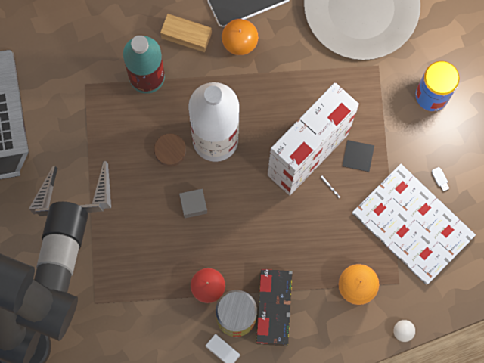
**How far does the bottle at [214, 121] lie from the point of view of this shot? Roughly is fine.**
2.2 metres.

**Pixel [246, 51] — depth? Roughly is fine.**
2.5 metres.

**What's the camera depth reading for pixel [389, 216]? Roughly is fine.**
2.4 metres.

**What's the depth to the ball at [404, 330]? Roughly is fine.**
2.4 metres.

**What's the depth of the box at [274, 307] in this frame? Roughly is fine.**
2.4 metres.

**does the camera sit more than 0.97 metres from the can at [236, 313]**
Yes.

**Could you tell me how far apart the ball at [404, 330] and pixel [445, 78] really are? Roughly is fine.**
0.5 metres.

